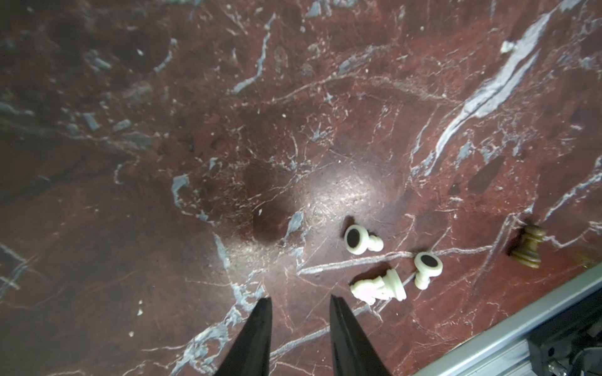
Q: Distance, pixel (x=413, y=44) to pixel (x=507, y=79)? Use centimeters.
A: Looks like 6.6 cm.
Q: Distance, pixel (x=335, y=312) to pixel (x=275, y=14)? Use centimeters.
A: Looks like 12.4 cm.
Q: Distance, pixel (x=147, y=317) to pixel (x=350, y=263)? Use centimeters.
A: Looks like 12.6 cm.
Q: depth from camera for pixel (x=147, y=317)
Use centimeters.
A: The camera is 12.3 cm from pixel (x=147, y=317).
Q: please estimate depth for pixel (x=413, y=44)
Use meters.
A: The depth is 0.109 m.
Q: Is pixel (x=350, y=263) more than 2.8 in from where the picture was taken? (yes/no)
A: Yes
